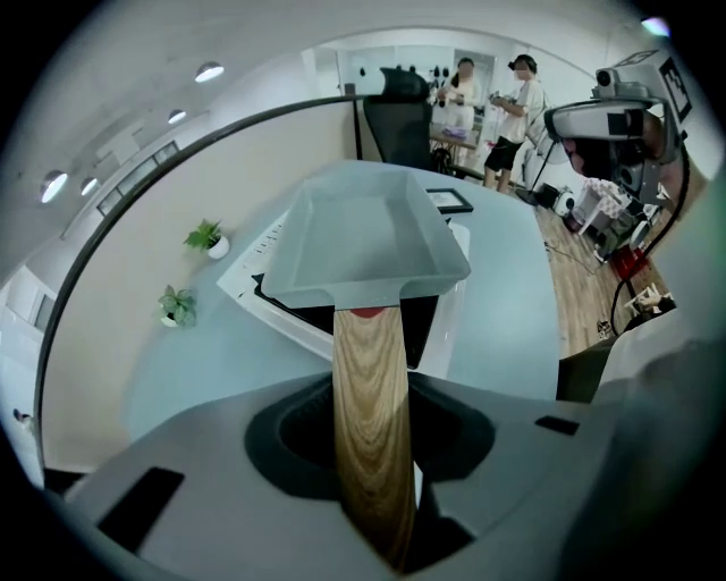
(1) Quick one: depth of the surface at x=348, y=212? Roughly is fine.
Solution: 19 cm
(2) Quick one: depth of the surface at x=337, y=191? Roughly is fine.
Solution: 21 cm
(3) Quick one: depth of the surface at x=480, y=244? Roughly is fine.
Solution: 34 cm
